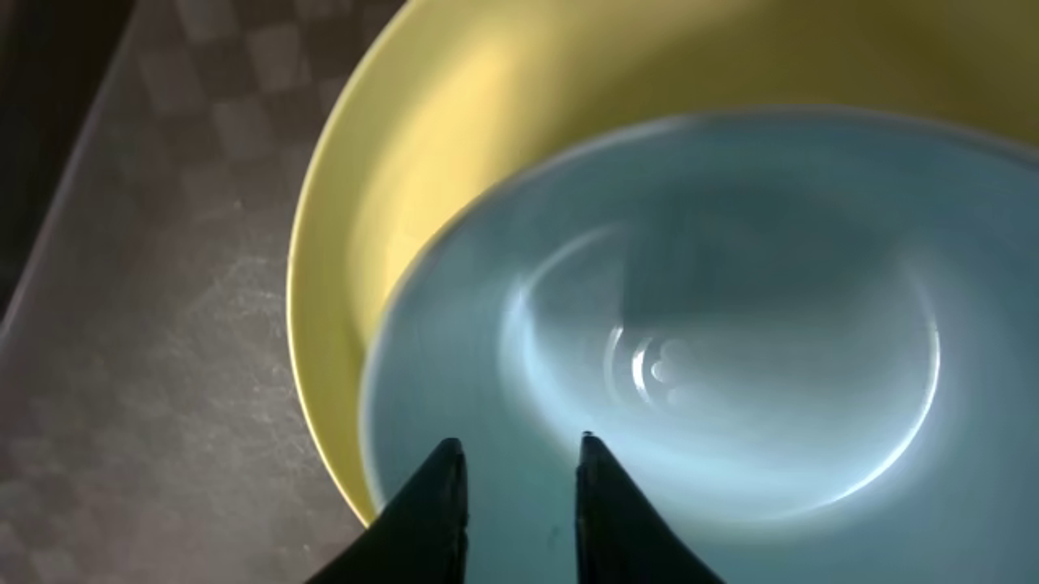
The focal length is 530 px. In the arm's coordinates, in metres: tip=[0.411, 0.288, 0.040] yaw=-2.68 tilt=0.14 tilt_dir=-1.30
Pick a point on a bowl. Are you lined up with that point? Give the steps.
Bowl: pixel (731, 294)
Spot straight below the gripper: (510, 375)
Gap right in the picture ≈ 0.055 m
Gap up in the picture ≈ 0.023 m
Picture right, in the arm's axes = (cos(yaw), sin(yaw)) = (cos(-2.68), sin(-2.68)) = (-0.895, -0.445)
Picture up, in the arm's axes = (-sin(yaw), cos(yaw)) = (0.445, -0.895)
Move = gap right × picture right + gap up × picture up = 0.055 × (-0.895, -0.445) + 0.023 × (0.445, -0.895) = (-0.039, -0.045) m
Goal = tip + move = (0.411, 0.288) + (-0.039, -0.045) = (0.372, 0.243) m
Distance to move = √((-0.039)² + (-0.045)²) = 0.060 m
Lined up (within 0.02 m)? 0.060 ≥ 0.02, so no
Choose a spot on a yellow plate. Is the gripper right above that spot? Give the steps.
Yellow plate: pixel (492, 80)
Spot straight below the gripper: (510, 375)
Gap right in the picture ≈ -0.003 m
Gap up in the picture ≈ 0.072 m
Picture right, in the arm's axes = (cos(yaw), sin(yaw)) = (cos(-2.68), sin(-2.68)) = (-0.895, -0.445)
Picture up, in the arm's axes = (-sin(yaw), cos(yaw)) = (0.445, -0.895)
Move = gap right × picture right + gap up × picture up = -0.003 × (-0.895, -0.445) + 0.072 × (0.445, -0.895) = (0.035, -0.063) m
Goal = tip + move = (0.411, 0.288) + (0.035, -0.063) = (0.446, 0.225) m
Distance to move = √(0.035² + (-0.063)²) = 0.072 m
Lined up (within 0.02 m)? 0.072 ≥ 0.02, so no
